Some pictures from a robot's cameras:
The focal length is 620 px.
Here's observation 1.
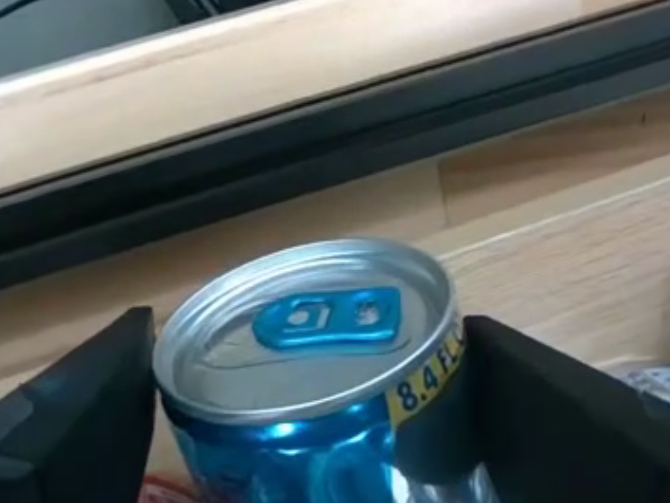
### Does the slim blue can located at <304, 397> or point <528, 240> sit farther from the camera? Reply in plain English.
Seen from the camera, of the slim blue can located at <304, 397> and point <528, 240> the further one is point <528, 240>.

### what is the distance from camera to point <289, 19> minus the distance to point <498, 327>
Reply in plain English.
Point <289, 19> sits deeper in the scene than point <498, 327>, by 46 mm.

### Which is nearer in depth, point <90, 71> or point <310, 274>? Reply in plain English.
Comparing point <90, 71> with point <310, 274>, the nearer to the camera is point <310, 274>.

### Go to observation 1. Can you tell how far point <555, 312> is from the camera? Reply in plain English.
Measured from the camera, point <555, 312> is 149 mm away.

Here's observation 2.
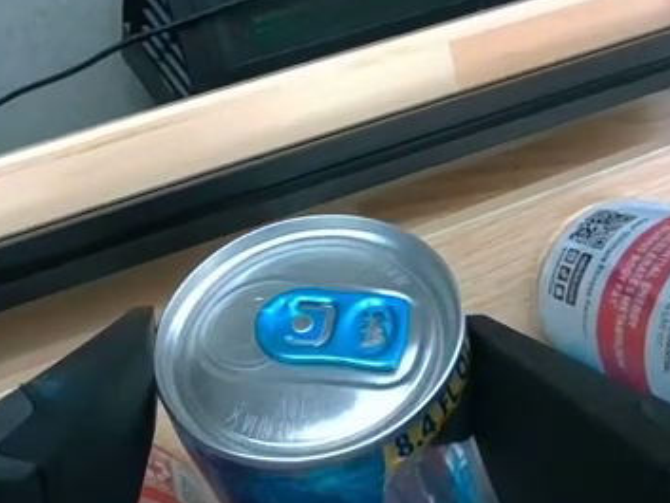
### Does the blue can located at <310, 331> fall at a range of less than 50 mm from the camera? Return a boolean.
False

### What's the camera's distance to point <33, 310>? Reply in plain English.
In this image, the depth of point <33, 310> is roughly 191 mm.

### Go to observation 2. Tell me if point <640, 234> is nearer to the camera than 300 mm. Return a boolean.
True

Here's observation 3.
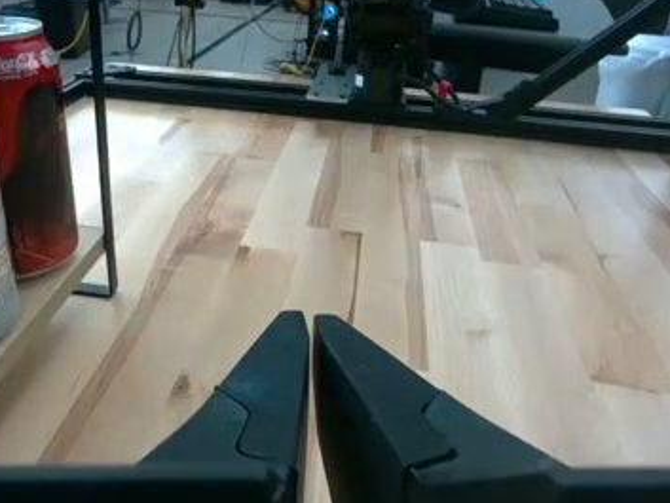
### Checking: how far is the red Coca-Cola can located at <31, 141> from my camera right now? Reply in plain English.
Looking through the camera, the red Coca-Cola can located at <31, 141> is about 267 mm away.

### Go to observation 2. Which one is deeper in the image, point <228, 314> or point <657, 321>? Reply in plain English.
Depth comparison of point <657, 321> and point <228, 314>: the farther is point <657, 321>.

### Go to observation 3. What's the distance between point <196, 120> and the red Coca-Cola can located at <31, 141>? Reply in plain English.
The direct distance between point <196, 120> and the red Coca-Cola can located at <31, 141> works out to 434 mm.

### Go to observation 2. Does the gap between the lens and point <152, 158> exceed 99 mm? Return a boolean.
True

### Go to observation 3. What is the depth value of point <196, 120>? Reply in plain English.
Point <196, 120> has a depth from the camera of 689 mm.

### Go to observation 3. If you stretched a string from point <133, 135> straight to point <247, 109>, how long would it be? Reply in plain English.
From point <133, 135> to point <247, 109> it is 162 mm.

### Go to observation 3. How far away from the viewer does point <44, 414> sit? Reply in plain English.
Measured from the camera, point <44, 414> is 287 mm away.

